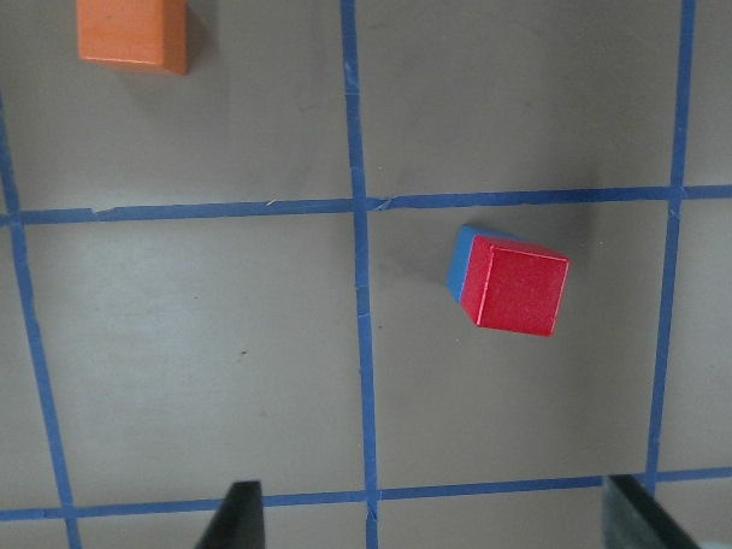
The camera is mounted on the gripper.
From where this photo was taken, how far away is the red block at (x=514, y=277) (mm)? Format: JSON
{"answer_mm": 326}
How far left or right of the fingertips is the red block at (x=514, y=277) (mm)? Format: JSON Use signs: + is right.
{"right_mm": 62}
